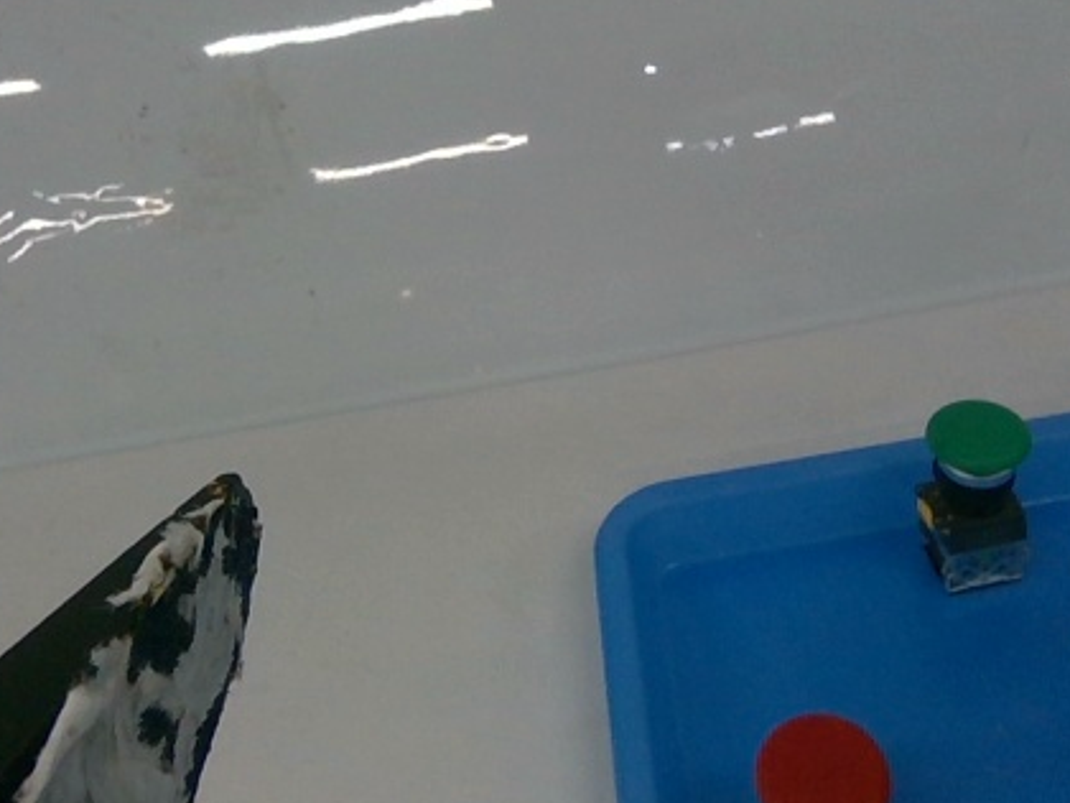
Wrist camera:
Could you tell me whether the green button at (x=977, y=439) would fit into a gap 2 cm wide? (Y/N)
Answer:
N
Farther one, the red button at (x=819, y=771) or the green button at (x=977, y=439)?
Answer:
That would be the green button.
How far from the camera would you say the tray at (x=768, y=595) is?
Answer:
Roughly 43.2 cm from the viewpoint.
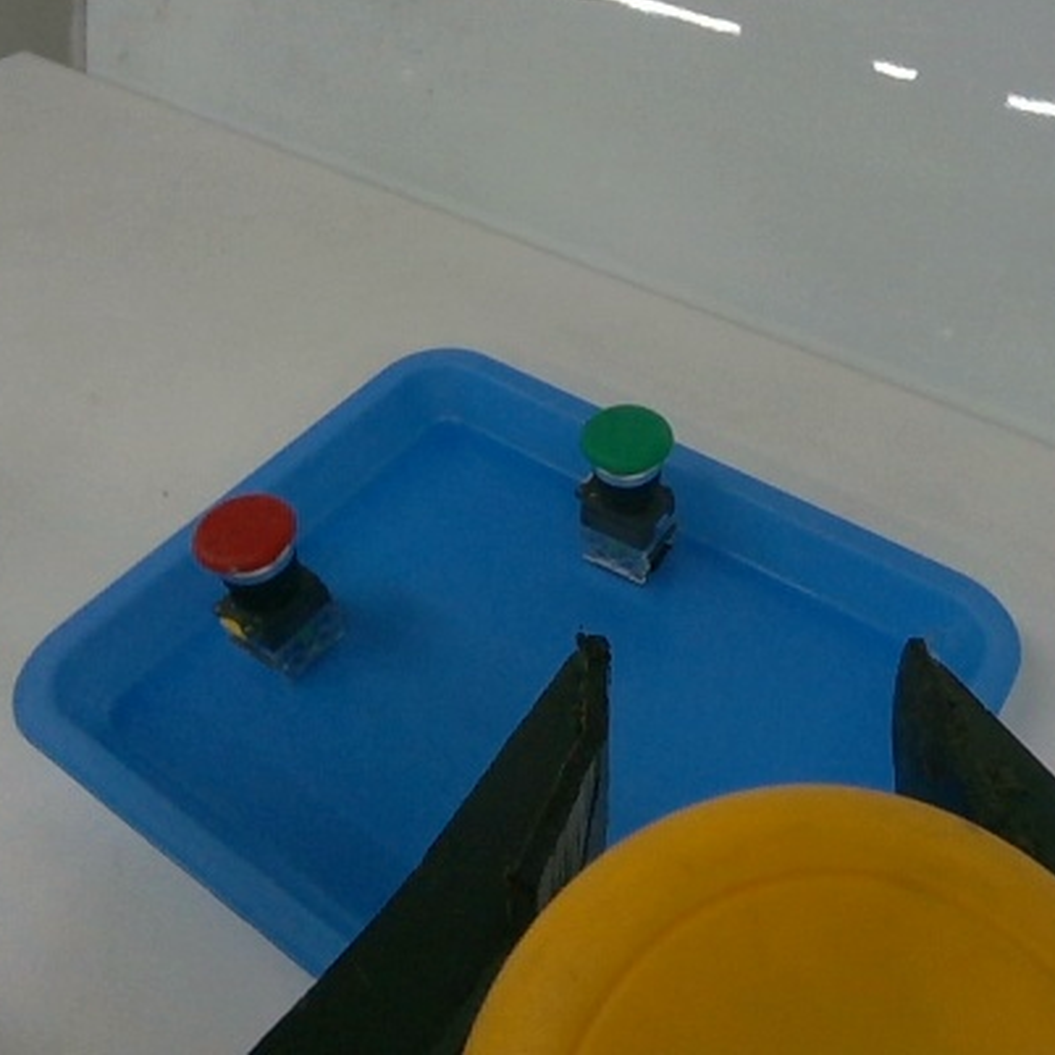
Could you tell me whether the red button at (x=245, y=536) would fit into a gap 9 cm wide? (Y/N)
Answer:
Y
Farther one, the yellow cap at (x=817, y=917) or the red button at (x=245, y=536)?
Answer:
That would be the red button.
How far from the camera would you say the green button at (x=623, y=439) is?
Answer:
Roughly 42.3 cm from the viewpoint.
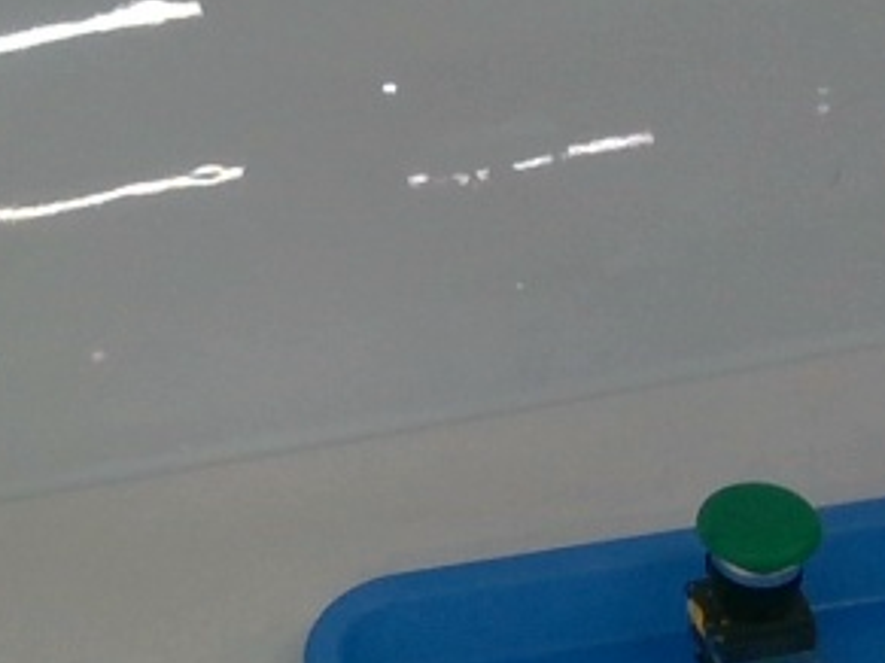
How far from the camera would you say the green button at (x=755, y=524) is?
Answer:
Roughly 39.2 cm from the viewpoint.
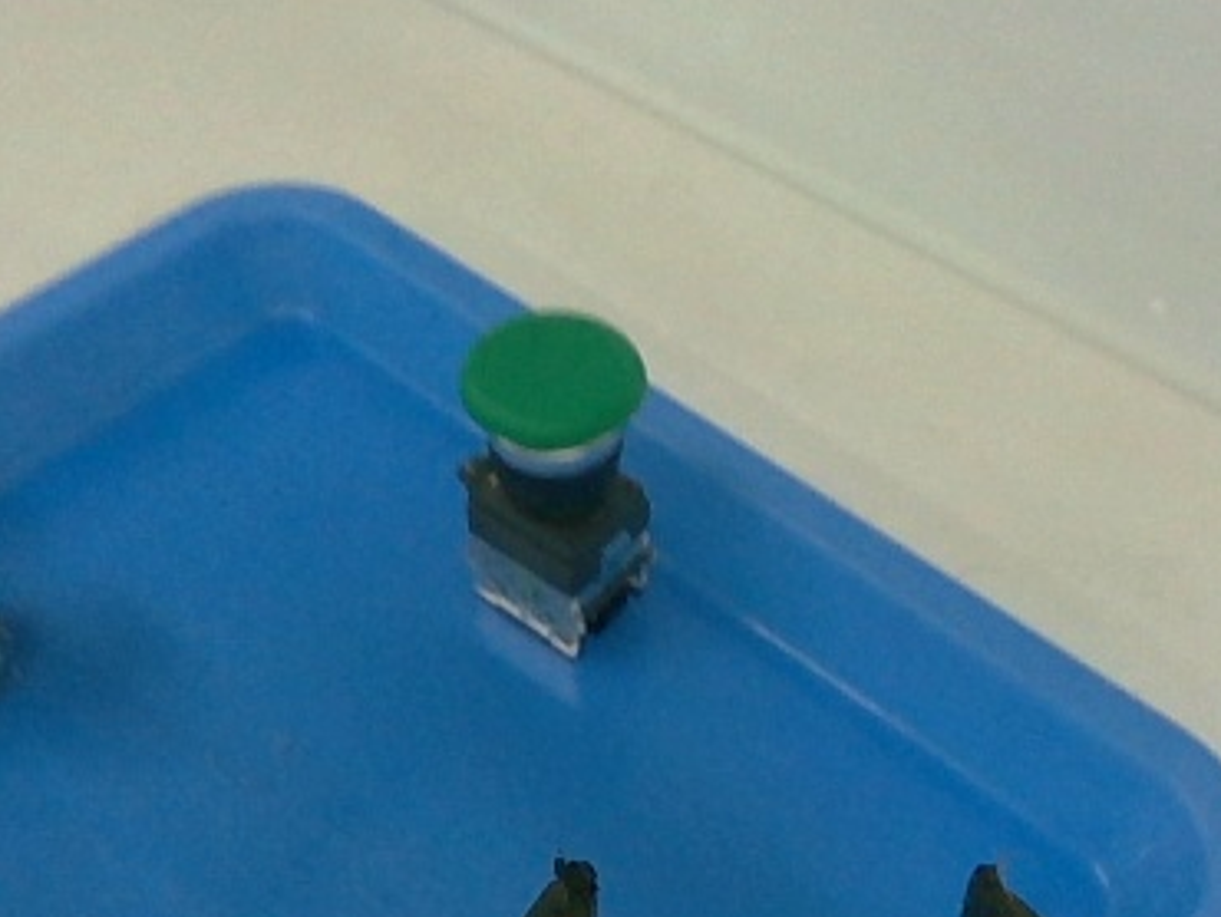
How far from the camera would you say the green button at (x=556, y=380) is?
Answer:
Roughly 26.3 cm from the viewpoint.
